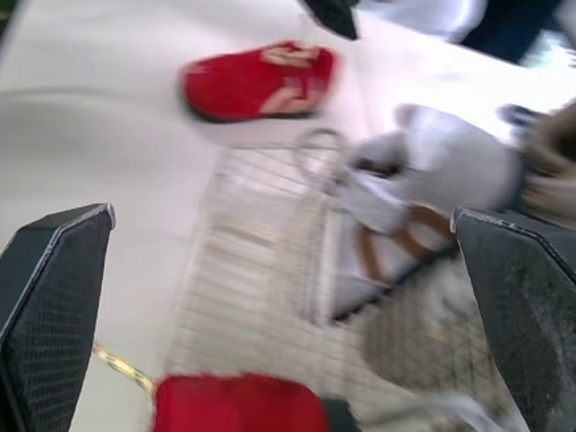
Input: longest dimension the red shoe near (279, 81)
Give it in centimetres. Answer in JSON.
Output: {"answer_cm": 13.9}
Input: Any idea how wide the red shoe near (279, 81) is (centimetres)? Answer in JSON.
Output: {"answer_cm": 5.9}
